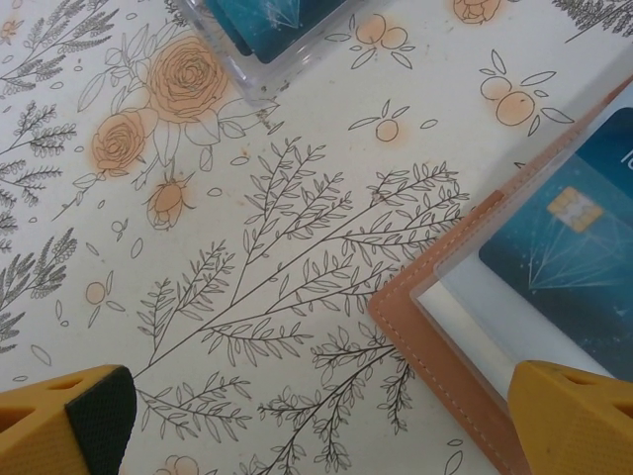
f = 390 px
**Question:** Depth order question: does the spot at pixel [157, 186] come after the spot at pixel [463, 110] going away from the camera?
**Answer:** yes

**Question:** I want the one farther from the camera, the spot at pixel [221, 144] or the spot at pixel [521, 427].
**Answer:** the spot at pixel [221, 144]

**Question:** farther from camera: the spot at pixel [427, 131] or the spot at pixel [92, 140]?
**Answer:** the spot at pixel [92, 140]

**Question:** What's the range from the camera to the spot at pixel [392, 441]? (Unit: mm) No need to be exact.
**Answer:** ~124 mm

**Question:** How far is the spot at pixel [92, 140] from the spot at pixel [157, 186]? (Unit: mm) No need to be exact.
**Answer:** ~42 mm

